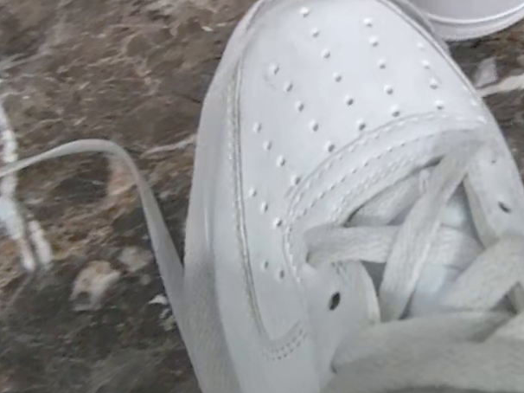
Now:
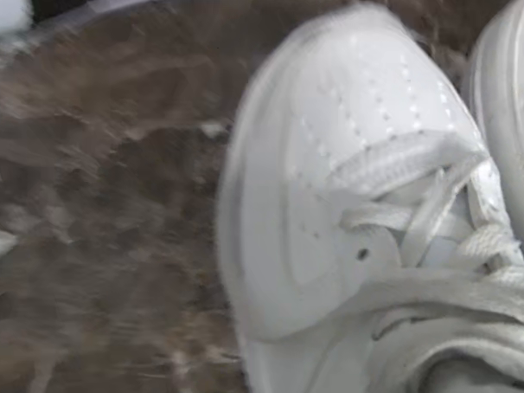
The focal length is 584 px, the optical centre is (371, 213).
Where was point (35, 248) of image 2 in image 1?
out of view
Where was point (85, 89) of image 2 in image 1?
out of view
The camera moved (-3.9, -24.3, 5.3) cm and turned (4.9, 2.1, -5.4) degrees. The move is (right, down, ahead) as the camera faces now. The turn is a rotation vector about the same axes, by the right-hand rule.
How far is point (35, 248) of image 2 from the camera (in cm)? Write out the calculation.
In image 1: out of view, so can't triangulate
Depth: about 22.9 cm
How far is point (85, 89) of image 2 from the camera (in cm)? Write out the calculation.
In image 1: out of view, so can't triangulate
Depth: about 25.5 cm
